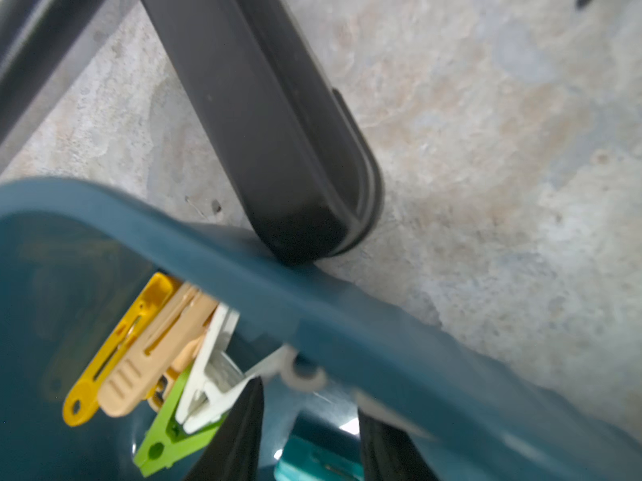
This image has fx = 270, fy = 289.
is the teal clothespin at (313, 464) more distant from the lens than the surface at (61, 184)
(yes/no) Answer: yes
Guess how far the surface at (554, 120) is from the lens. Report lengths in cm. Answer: 8.1
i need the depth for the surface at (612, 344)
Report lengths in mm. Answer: 82
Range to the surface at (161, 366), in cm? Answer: 9.2
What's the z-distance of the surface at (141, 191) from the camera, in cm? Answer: 12.3
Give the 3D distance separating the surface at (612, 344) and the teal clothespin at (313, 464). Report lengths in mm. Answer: 102
